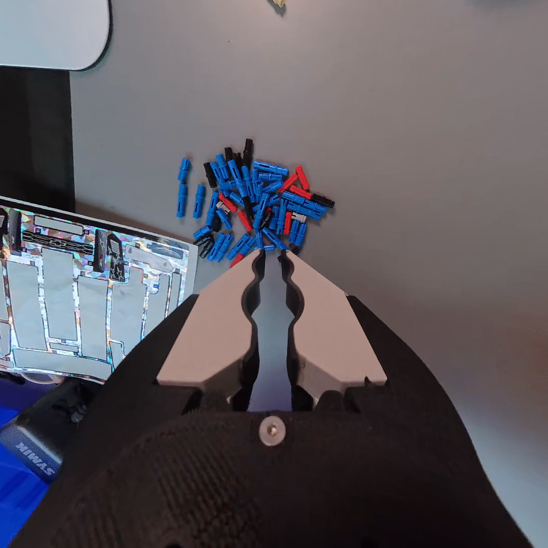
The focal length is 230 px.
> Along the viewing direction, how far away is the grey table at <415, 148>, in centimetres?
Roughly 14 centimetres.
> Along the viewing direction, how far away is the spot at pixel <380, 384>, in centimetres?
Roughly 6 centimetres.
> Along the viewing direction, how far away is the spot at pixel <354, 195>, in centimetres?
Roughly 15 centimetres.
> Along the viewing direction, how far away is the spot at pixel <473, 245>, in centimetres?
Roughly 15 centimetres.
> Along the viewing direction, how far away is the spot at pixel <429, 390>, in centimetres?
Roughly 6 centimetres.
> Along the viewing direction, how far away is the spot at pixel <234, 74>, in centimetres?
Roughly 14 centimetres.
